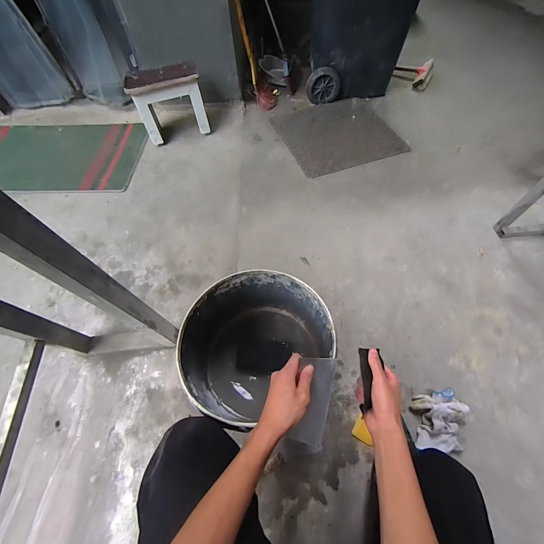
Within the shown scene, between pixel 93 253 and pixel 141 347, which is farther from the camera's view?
pixel 93 253

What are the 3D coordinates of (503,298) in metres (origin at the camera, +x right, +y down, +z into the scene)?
(0.787, 0.090, 0.929)

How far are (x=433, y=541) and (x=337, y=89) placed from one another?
1746 mm

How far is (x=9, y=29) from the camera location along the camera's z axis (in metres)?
1.20

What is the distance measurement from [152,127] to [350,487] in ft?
5.01

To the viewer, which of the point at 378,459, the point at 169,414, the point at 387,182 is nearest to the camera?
the point at 378,459

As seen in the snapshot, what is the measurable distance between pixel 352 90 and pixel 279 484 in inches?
70.70

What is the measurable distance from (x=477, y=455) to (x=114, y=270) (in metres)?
1.26

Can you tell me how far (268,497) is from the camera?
27.12 inches

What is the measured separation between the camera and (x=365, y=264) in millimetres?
1011

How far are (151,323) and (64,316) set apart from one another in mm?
463

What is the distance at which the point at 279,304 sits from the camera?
72.9 centimetres

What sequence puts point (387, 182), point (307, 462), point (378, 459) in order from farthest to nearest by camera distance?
1. point (387, 182)
2. point (307, 462)
3. point (378, 459)

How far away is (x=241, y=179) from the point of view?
48.30 inches

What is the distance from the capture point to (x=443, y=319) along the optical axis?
2.929ft

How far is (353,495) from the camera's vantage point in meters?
0.68

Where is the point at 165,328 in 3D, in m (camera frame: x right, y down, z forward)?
(-0.310, 0.164, 0.794)

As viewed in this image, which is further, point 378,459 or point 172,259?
point 172,259

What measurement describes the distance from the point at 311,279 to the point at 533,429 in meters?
0.73

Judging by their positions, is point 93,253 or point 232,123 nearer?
point 93,253

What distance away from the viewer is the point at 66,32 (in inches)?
49.60

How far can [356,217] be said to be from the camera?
111.1cm

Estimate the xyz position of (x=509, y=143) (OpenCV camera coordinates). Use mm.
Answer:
(1113, -603, 1280)
